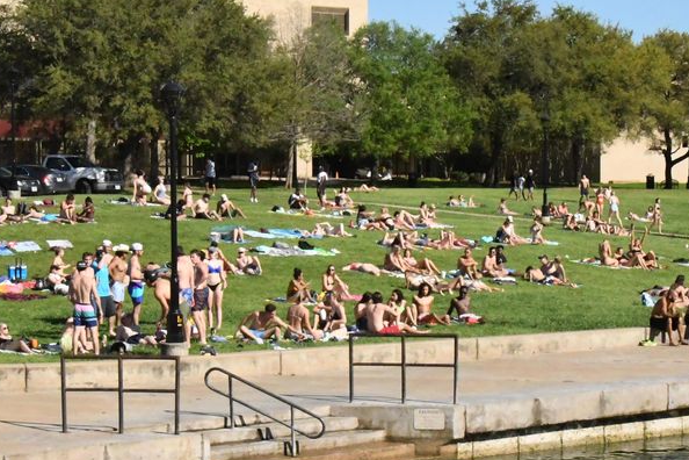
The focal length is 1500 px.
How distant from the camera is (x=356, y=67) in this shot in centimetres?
7907

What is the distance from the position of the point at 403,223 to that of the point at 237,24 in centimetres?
2588

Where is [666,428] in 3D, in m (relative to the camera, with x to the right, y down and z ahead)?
(4.61, 2.83, 21.46)

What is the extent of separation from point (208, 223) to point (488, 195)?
83.4 feet

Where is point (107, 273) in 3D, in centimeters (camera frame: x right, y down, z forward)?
(-380, 70, 2402)

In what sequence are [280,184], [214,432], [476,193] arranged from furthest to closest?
[280,184] > [476,193] > [214,432]

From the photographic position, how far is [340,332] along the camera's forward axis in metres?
24.9

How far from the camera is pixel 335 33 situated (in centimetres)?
7933

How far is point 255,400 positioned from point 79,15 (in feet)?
132

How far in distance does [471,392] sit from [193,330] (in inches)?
217

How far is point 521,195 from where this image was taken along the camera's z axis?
2334 inches

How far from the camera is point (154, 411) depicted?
1875 centimetres

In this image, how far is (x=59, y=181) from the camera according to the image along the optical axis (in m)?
53.4

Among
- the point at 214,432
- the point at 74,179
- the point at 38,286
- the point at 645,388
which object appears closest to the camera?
the point at 214,432

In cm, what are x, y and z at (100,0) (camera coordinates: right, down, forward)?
(-933, -874, 5773)

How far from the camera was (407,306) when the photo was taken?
25.9m

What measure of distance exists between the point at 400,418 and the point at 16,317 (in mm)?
9309

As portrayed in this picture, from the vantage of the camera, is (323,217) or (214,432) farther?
(323,217)

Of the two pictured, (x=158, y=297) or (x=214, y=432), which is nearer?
(x=214, y=432)

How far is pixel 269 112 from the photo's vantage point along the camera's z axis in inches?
2469

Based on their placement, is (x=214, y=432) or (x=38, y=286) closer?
(x=214, y=432)

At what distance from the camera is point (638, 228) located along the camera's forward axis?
162 ft

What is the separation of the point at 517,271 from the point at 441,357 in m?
11.6
